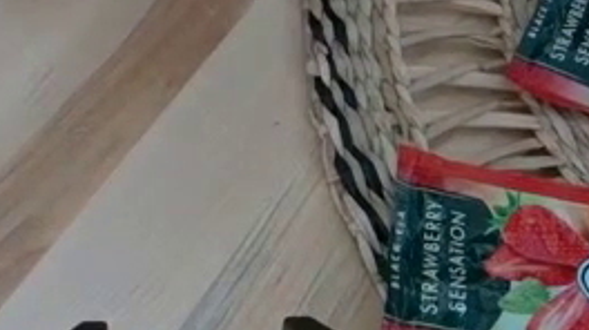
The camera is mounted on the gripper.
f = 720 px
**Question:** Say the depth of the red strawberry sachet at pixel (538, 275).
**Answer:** 0.199 metres.

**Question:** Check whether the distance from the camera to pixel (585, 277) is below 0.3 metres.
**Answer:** Yes.

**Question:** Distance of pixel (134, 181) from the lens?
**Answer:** 0.204 metres.

